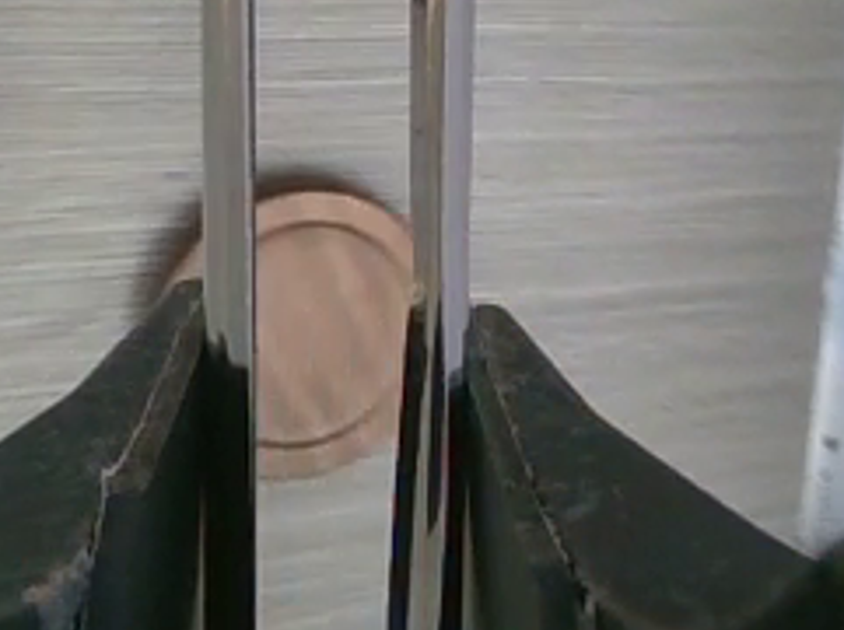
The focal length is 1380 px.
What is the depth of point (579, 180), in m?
0.44
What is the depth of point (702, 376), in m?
0.48
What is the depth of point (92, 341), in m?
0.39
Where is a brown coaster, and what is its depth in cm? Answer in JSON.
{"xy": [330, 246], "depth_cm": 39.6}
